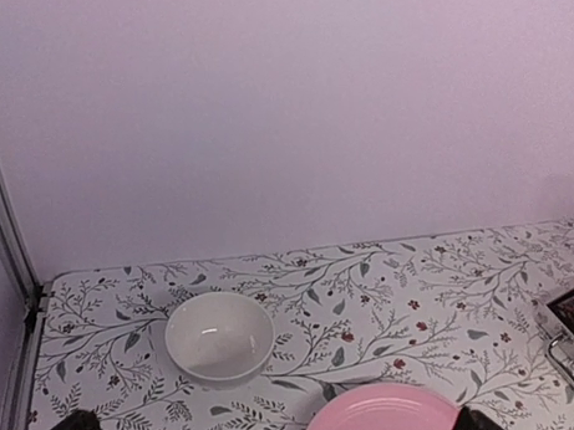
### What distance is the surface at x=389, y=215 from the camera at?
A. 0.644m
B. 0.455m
A. 0.644m

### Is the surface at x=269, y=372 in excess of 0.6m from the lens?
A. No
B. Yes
A. No

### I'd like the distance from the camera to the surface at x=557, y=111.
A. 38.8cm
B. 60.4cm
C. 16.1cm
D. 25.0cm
B. 60.4cm

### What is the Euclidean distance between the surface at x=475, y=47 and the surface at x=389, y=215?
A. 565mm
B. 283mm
B. 283mm

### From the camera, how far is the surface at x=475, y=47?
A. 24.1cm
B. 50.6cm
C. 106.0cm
B. 50.6cm

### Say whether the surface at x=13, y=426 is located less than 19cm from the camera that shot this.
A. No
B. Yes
A. No

